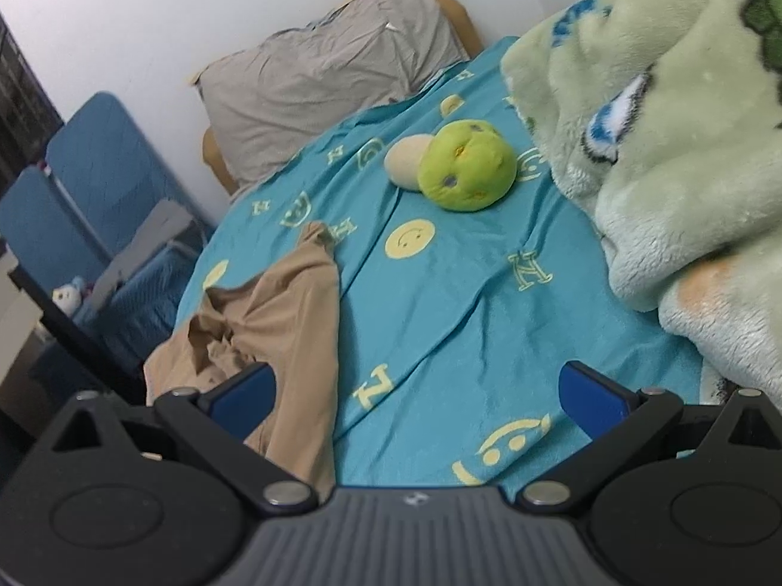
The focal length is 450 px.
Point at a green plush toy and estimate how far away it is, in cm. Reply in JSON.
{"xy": [464, 164], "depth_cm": 51.7}
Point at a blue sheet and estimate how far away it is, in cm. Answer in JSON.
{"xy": [458, 295], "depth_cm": 43.2}
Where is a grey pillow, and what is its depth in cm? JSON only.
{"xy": [326, 70], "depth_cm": 99.4}
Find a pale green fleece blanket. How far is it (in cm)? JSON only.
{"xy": [739, 128], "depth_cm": 17.2}
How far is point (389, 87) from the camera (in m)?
1.013
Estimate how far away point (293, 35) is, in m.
1.024
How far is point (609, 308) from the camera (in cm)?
34.5
